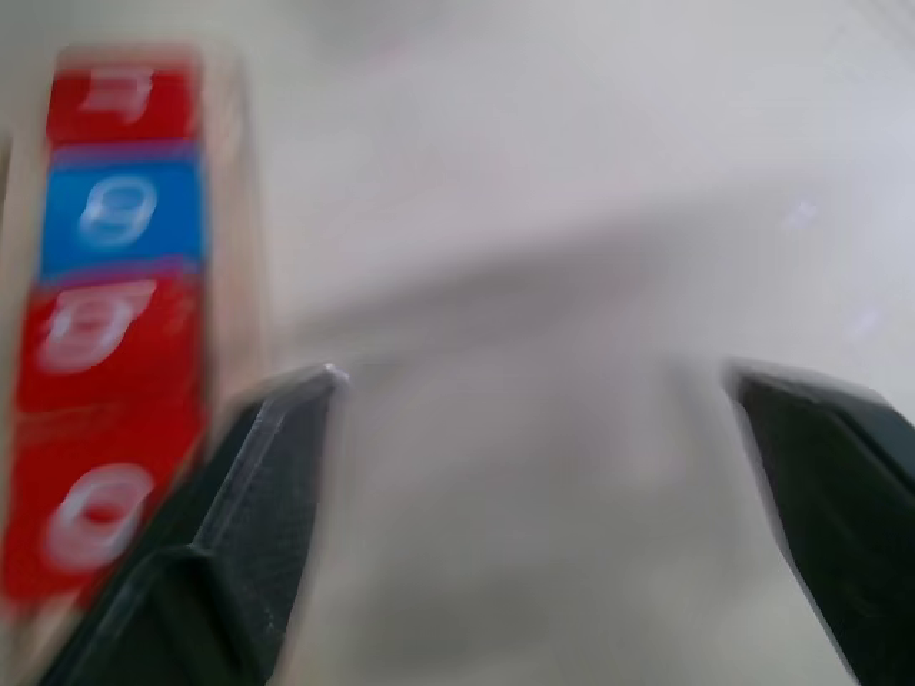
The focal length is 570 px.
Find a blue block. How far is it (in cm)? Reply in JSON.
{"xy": [116, 210], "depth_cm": 12.2}
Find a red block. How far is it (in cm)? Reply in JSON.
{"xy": [103, 342], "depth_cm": 10.9}
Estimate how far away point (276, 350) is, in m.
0.123
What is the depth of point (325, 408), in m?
0.094
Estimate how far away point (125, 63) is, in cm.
14.0
